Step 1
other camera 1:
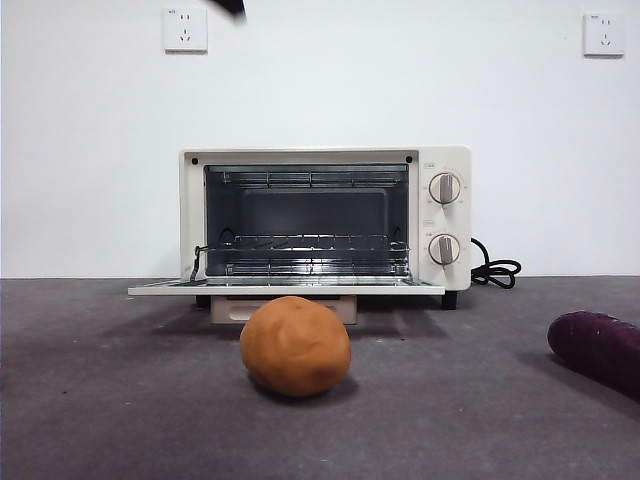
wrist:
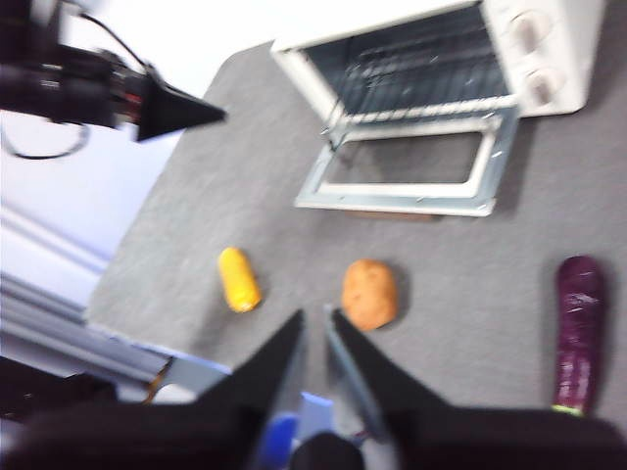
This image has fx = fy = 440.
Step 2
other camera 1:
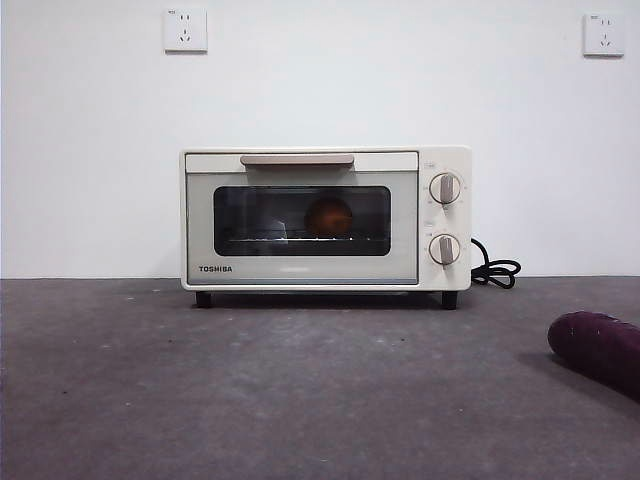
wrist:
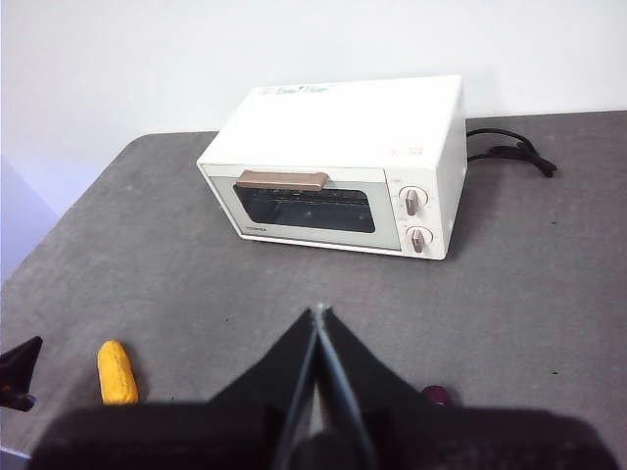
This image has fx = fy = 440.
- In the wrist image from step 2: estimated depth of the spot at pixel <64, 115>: 124.4 cm.
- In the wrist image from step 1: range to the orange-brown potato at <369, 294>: 50.0 cm.
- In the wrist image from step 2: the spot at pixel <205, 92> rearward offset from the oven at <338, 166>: 46.8 cm.
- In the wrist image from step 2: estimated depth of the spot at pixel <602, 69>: 74.7 cm.
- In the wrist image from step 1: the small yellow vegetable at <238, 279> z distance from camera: 66.2 cm.
